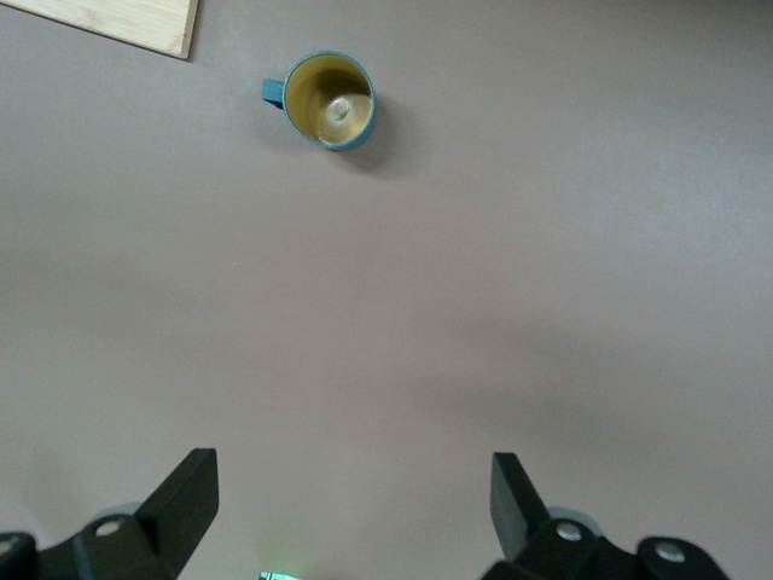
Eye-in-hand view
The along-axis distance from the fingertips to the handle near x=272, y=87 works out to 29.2 cm.
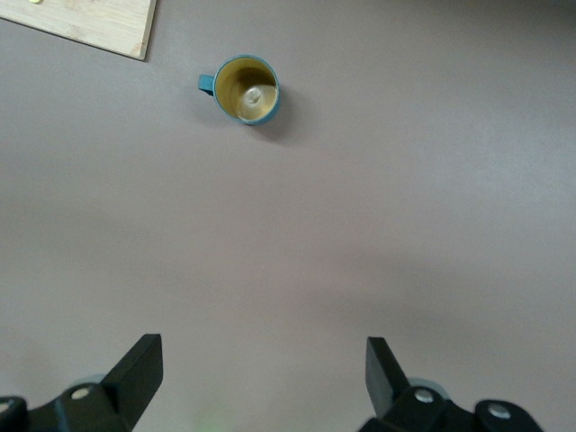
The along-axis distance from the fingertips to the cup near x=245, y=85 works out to 38.5 cm.
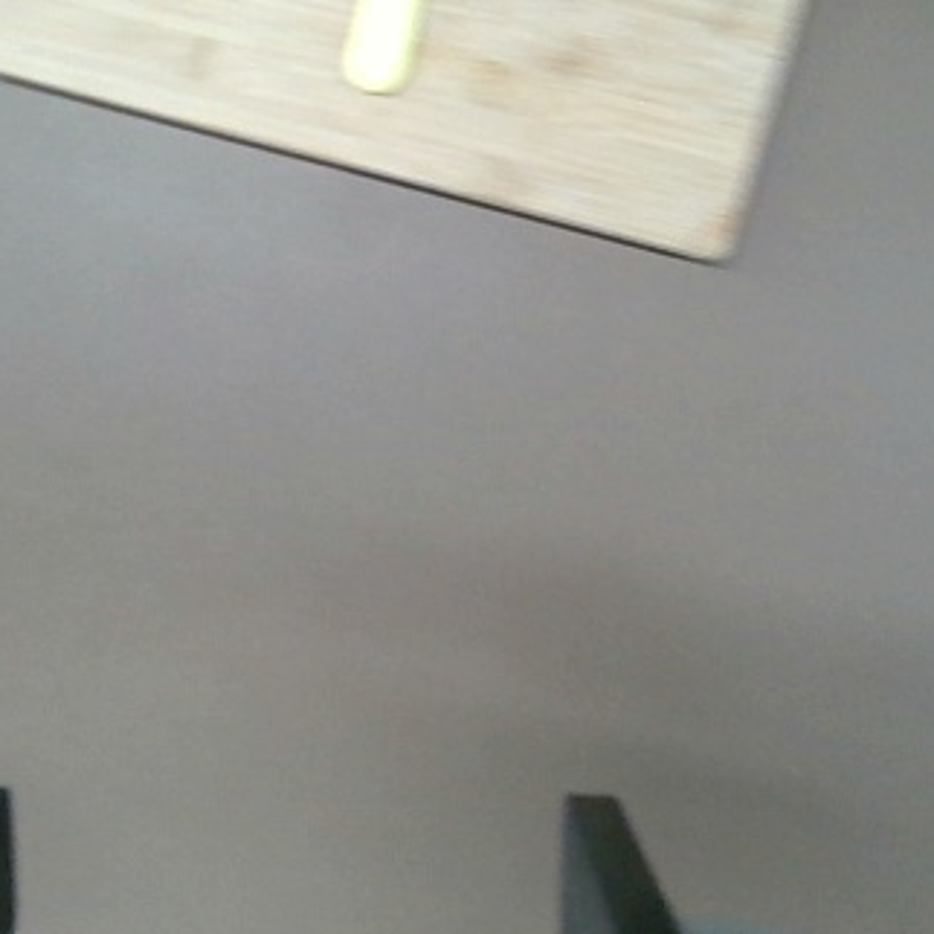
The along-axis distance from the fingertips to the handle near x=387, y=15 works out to 32.8 cm.
